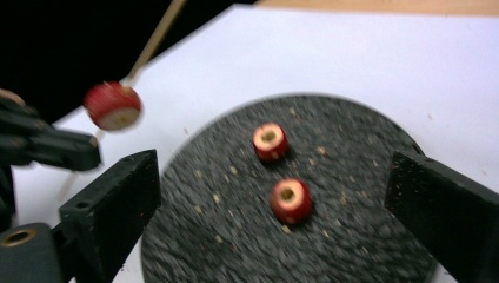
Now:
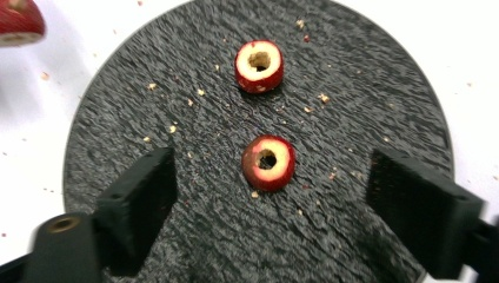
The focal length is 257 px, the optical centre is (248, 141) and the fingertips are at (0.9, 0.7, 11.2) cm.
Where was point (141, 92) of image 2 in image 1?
[191, 179]
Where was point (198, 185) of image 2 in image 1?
[241, 234]
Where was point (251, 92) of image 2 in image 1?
[269, 162]
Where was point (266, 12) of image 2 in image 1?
[267, 110]
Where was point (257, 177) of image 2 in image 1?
[282, 208]
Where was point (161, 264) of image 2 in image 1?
out of view
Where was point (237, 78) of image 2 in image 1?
[256, 153]
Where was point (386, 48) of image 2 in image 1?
[354, 109]
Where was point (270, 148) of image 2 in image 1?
[287, 185]
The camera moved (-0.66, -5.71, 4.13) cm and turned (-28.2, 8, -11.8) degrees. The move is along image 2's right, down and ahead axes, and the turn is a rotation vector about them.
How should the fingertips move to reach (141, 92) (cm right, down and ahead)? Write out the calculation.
Match in image 1: (191, 179)
Lens distortion: small
Without the rotation = (191, 179) rotated by (28.2, -8, 11.8) degrees = (153, 29)
Disparity in y = 29 - 92 = -63 px
Pixels from centre = 29 - 141 = -112 px
Depth = (focal length * move down - pixels from centre * move ahead) / disparity = (257 * (-5.71) - (-112) * 4.13) / (-63) = (-1467.47 - (-462.56)) / (-63) = -1004.91 / (-63) = 16.0 cm
Right of the camera = (x - centre x) * depth / focal length = (141 - 248) * 16.0 / 257 = -6.7 cm
Down from the camera = (y - centre y) * depth / focal length = (92 - 141) * 16.0 / 257 = -3.1 cm
Offset = (right, down, depth) - fingertips = (-6.7, -3.1, 16.0) - (0.9, 0.7, 11.2) = (-7.6, -3.8, 4.8) cm
Between the fingers? no
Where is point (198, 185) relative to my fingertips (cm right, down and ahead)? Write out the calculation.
Match in image 1: (241, 234)
Lens distortion: small
Without the rotation = (241, 234) rotated by (28.2, -8, 11.8) degrees = (200, 98)
Disparity in y = 98 - 185 = -87 px
Pixels from centre = 98 - 141 = -43 px
Depth = (focal length * move down - pixels from centre * move ahead) / disparity = (257 * (-5.71) - (-43) * 4.13) / (-87) = (-1467.47 - (-177.59)) / (-87) = -1289.88 / (-87) = 14.8 cm
Right of the camera = (x - centre x) * depth / focal length = (198 - 248) * 14.8 / 257 = -2.9 cm
Down from the camera = (y - centre y) * depth / focal length = (185 - 141) * 14.8 / 257 = 2.5 cm
Offset = (right, down, depth) - fingertips = (-2.9, 2.5, 14.8) - (0.9, 0.7, 11.2) = (-3.8, 1.8, 3.6) cm
Between the fingers? no
